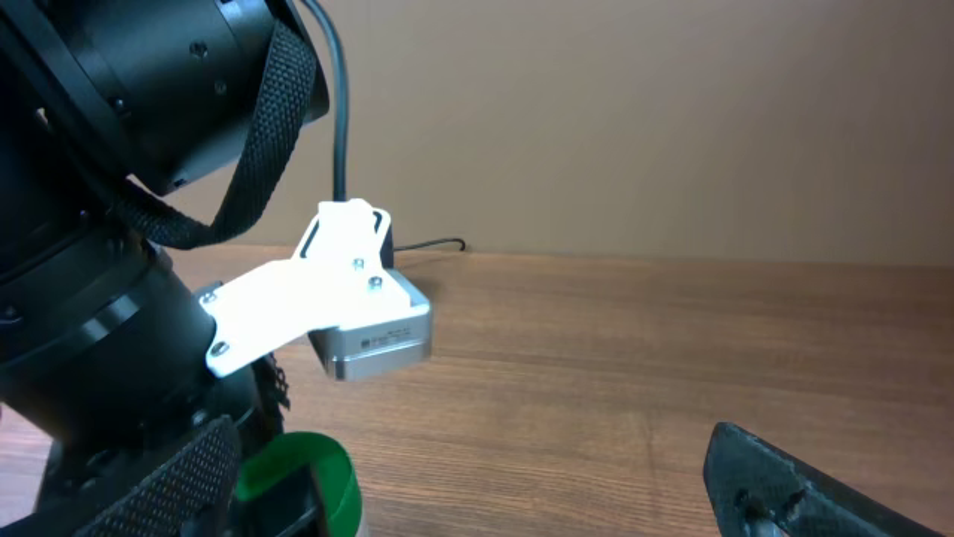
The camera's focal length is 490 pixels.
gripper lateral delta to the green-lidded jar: 7.2cm left.
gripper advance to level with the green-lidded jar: 9.1cm.
